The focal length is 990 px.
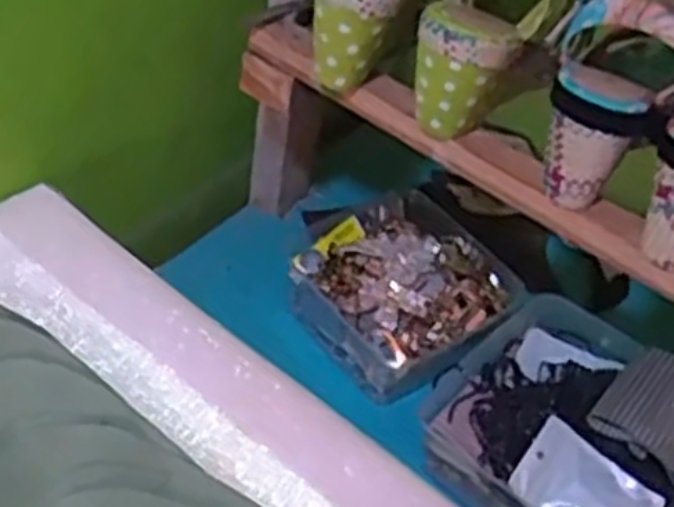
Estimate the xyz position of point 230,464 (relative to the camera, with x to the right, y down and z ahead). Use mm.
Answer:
(-67, 132, 617)

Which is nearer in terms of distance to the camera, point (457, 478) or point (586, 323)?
point (457, 478)

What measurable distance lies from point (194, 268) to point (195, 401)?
0.278 meters

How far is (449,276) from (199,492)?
325 mm

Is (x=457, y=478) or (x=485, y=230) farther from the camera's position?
(x=485, y=230)

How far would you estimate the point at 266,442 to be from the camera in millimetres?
635

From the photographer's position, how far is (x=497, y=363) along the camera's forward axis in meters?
0.828

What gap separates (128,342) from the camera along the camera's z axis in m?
0.668

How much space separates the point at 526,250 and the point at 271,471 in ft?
1.501

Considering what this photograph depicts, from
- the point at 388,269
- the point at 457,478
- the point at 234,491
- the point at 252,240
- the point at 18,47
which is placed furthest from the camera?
the point at 252,240

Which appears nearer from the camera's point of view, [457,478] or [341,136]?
[457,478]

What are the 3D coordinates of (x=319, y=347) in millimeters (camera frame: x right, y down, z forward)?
(-16, 80, 854)

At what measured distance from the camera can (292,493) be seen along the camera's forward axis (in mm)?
613

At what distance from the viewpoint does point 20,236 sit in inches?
28.26

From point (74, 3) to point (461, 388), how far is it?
41.5cm

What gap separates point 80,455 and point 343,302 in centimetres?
29.1

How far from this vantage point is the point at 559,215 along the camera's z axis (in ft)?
2.173

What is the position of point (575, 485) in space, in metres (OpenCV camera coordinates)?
(0.169, 0.165, 0.721)

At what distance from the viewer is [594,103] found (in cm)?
59.0

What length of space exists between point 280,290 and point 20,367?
279mm

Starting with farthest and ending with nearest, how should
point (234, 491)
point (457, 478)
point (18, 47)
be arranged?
point (457, 478), point (18, 47), point (234, 491)

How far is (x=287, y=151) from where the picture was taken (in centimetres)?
94.1

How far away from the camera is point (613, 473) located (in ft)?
2.407
